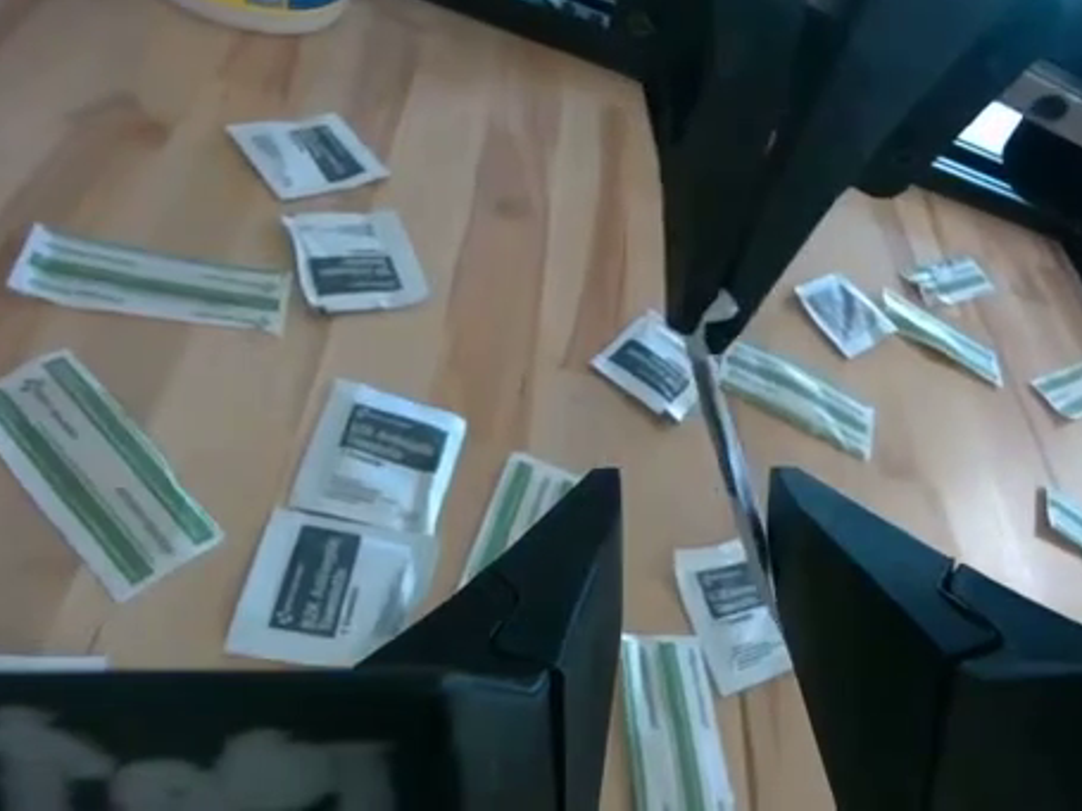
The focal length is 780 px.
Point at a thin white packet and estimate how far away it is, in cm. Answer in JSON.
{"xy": [386, 443], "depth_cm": 29.2}
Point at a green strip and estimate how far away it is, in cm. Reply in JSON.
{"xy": [143, 462], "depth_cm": 25.3}
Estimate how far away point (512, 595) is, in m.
0.069
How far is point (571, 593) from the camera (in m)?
0.070
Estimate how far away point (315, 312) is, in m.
0.316
